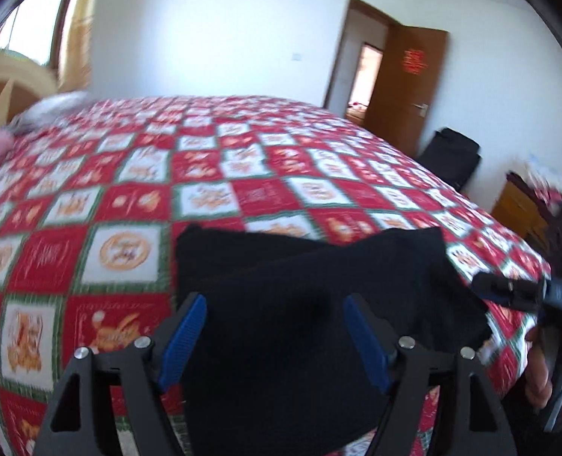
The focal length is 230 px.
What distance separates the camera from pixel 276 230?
0.863 ft

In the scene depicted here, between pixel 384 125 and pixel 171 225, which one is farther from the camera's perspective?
pixel 384 125

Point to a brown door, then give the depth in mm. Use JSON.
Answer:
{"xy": [405, 89], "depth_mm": 2057}

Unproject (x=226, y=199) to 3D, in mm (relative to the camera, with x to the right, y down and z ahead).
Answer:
(-71, -39, 297)

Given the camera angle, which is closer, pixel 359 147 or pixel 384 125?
pixel 359 147

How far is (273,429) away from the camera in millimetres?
94

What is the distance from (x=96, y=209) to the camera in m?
0.213

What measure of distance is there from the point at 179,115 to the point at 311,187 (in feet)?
1.827

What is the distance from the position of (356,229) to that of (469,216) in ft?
1.294

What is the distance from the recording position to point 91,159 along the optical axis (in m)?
0.318

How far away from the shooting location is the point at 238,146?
470 mm

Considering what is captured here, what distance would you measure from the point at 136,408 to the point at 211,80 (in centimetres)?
241.9

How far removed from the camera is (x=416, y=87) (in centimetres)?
190.4

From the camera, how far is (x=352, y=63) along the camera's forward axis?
345.2 cm

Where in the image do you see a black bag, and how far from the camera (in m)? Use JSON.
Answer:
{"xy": [453, 157], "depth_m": 1.686}

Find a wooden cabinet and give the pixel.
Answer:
[521,209]

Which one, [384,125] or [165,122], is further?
[384,125]

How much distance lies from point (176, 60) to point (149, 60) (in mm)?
266

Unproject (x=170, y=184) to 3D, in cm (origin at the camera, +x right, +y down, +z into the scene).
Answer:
(-15.8, -6.5, 30.2)

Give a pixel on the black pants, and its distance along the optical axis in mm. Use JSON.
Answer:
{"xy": [299, 303], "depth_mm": 146}

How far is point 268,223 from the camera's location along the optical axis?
0.886 feet
